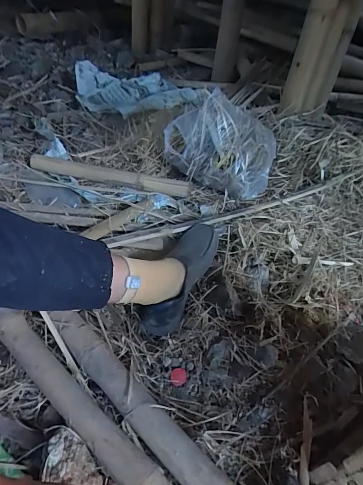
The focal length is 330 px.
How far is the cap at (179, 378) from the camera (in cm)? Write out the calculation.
Edges: (178, 367), (178, 386)
True size ≈ 3.6 cm
Size in pixels = 386 − 367 = 19 px
Distance from the camera = focal length × true size ÷ size in pixels = 330 × 3.6 ÷ 19 = 62.5 cm
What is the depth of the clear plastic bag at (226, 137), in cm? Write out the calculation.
Edges: (173, 120), (265, 190)
True size ≈ 30.9 cm
Size in pixels = √((265 − 173)² + (190 − 120)²) = 116 px
Distance from the camera = focal length × true size ÷ size in pixels = 330 × 30.9 ÷ 116 = 87.9 cm
